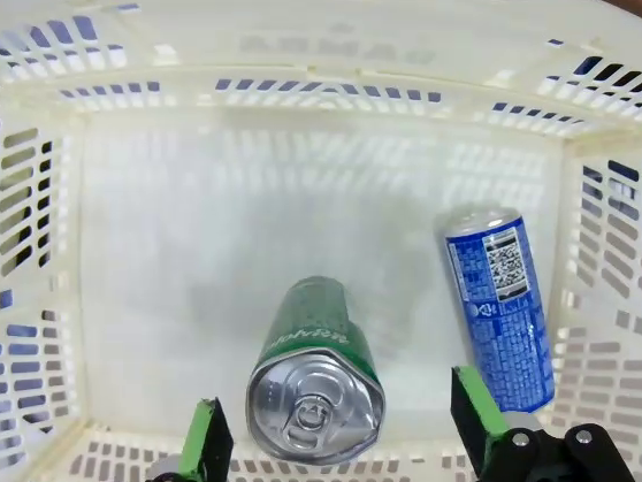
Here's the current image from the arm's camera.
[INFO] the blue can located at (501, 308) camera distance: 23.0cm.
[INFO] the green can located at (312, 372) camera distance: 13.3cm.
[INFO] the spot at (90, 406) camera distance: 27.2cm.
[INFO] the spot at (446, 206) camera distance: 27.0cm.
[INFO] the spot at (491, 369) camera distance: 24.2cm.
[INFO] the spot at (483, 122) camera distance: 25.6cm.
